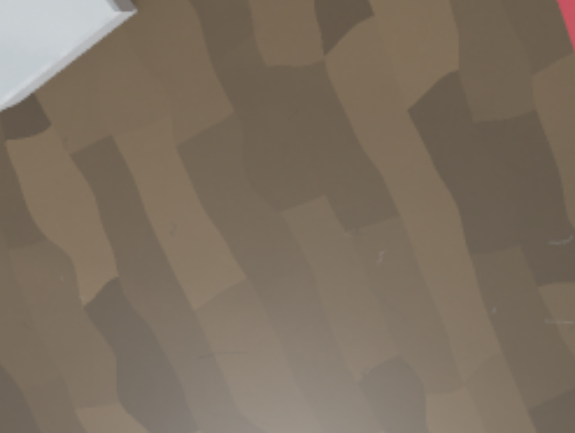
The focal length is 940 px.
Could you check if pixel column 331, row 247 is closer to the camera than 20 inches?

Yes.

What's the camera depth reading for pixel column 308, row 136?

11.0 inches.

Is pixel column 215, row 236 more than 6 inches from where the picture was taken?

Yes.

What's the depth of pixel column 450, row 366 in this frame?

11.7 inches.

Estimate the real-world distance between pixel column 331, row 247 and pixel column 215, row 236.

1.4 inches.

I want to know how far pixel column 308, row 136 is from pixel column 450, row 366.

3.4 inches.

